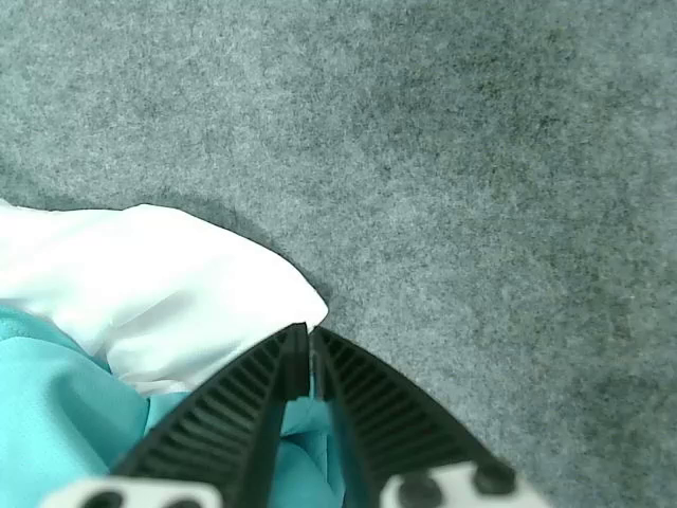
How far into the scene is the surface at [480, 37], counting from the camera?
8.0 inches.
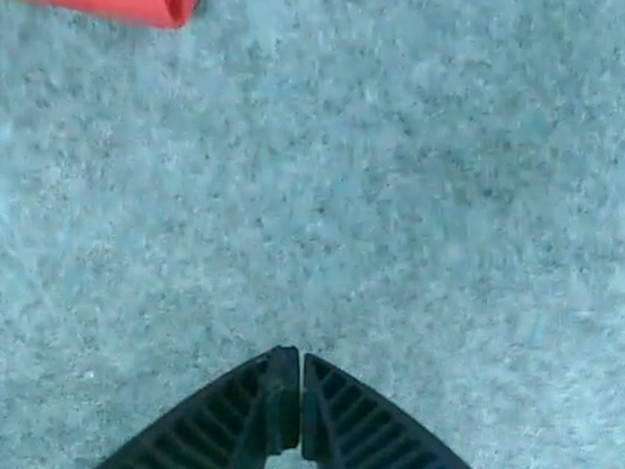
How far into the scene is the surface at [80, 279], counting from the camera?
8.0 inches.
